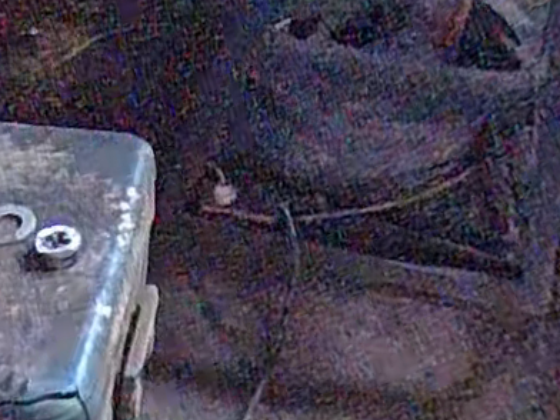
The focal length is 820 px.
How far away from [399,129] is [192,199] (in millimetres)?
313

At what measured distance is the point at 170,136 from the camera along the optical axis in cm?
107.9

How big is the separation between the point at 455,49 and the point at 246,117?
0.301 m

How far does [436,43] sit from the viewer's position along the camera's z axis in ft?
3.715

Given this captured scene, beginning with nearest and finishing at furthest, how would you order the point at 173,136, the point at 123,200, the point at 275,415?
1. the point at 123,200
2. the point at 275,415
3. the point at 173,136

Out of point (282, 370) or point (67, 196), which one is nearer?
point (67, 196)

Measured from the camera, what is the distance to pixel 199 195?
3.681 feet

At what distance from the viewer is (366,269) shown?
112.2cm

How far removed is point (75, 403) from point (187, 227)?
614 mm

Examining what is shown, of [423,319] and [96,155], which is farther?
[423,319]

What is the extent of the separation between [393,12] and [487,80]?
0.182 meters

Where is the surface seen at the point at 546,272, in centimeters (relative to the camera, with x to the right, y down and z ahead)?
(35.9, 8.3, 117.5)

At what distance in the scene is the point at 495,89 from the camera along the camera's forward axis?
117.7 centimetres

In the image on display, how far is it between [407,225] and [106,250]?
0.649 meters

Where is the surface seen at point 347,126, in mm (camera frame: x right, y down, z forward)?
(93, -118, 1158)

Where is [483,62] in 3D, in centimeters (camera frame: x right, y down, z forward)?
(27.8, -20.5, 116.1)

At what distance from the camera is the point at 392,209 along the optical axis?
46.46 inches

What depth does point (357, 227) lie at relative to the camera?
1160 mm

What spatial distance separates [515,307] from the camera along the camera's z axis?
1.144 m

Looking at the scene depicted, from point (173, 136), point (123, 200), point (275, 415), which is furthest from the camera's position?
point (173, 136)

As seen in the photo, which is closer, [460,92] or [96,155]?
[96,155]

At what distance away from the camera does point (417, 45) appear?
1.131m

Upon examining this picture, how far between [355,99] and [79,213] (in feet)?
1.961
